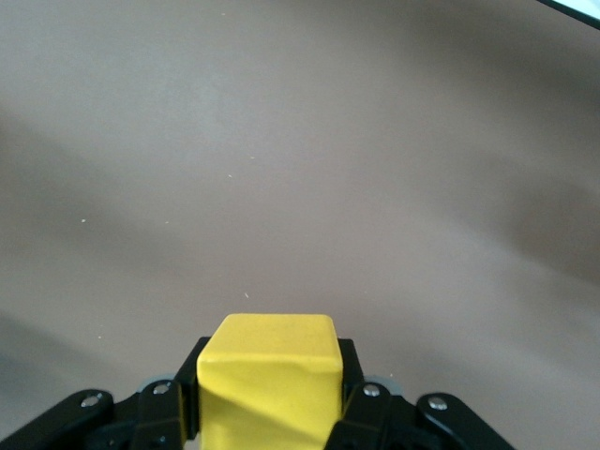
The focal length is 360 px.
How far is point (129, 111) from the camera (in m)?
0.432
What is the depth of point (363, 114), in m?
0.419
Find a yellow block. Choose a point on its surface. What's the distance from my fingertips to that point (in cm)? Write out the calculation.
Where the fingertips would meet: at (278, 358), depth: about 16.4 cm
Yellow block: at (269, 367), depth: about 12.5 cm
Forward = object depth - fingertip depth = 12.5 - 16.4 = -3.9 cm
Right of the fingertips: about -0.1 cm
Down from the fingertips: about -1.1 cm
Straight-line distance = sqrt(forward^2 + right^2 + down^2) = sqrt((-3.9)^2 + (-0.1)^2 + (-1.1)^2) = 4.1 cm
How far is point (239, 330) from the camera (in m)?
0.152
